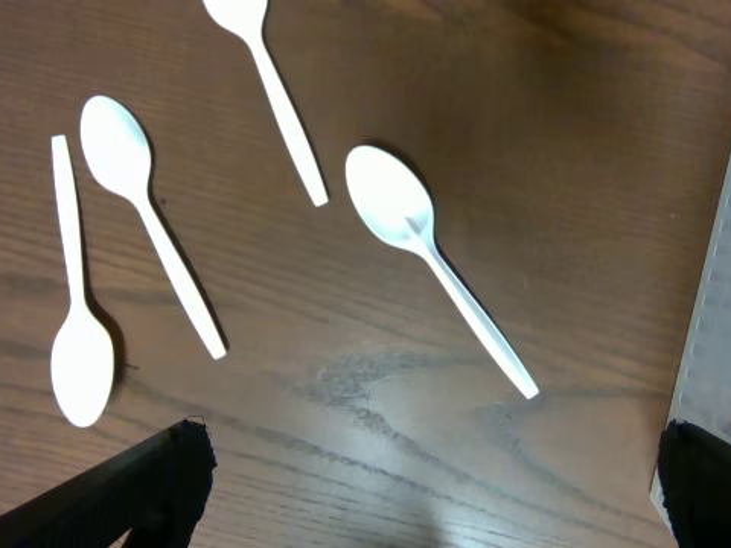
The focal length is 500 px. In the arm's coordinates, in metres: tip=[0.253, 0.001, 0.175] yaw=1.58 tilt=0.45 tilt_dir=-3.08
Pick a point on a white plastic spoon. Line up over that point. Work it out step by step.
White plastic spoon: pixel (82, 352)
Going straight down, the gripper lands at: (437, 331)
Error right in the picture ≈ -0.204 m
Error up in the picture ≈ -0.015 m
Picture right, in the arm's axes = (cos(yaw), sin(yaw)) = (cos(1.58), sin(1.58)) = (-0.009, 1.000)
Picture up, in the arm's axes = (-sin(yaw), cos(yaw)) = (-1.000, -0.009)
Move = error right × picture right + error up × picture up = -0.204 × (-0.009, 1.000) + (-0.015) × (-1.000, -0.009) = (0.017, -0.204) m
Target = tip + move = (0.253, 0.001) + (0.017, -0.204) = (0.270, -0.203) m
Distance to move = √(0.017² + (-0.204)²) = 0.205 m
Lined up to begin with (within 0.02 m)? 0.205 ≥ 0.02, so no
